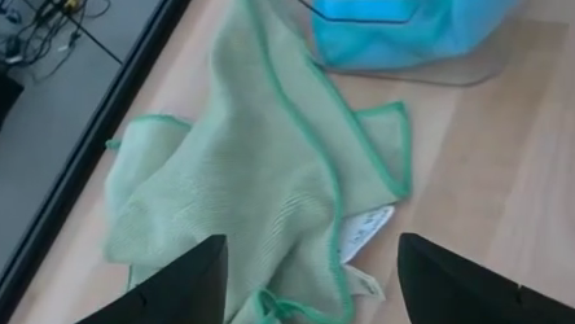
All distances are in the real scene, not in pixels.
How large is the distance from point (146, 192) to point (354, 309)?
164mm

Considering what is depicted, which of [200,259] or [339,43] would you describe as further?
[339,43]

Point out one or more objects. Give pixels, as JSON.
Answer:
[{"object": "clear tray", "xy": [403, 17]}]

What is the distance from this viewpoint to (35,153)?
1903 millimetres

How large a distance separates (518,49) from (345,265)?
185 millimetres

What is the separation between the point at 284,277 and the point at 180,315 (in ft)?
0.688

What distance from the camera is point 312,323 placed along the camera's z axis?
249mm

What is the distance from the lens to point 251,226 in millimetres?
273

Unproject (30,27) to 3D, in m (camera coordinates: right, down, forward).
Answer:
(-1.463, -0.762, 2.365)

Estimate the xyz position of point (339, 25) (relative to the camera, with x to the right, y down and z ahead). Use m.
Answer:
(0.038, -0.099, 0.310)

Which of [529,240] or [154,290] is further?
[529,240]

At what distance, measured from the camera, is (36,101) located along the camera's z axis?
6.763 feet

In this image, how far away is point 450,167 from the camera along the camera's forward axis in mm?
270

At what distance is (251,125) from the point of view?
12.36 inches

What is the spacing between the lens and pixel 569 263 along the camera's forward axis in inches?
8.80

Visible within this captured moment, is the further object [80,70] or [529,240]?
[80,70]

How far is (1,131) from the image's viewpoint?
82.46 inches

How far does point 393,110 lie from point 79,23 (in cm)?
232.0
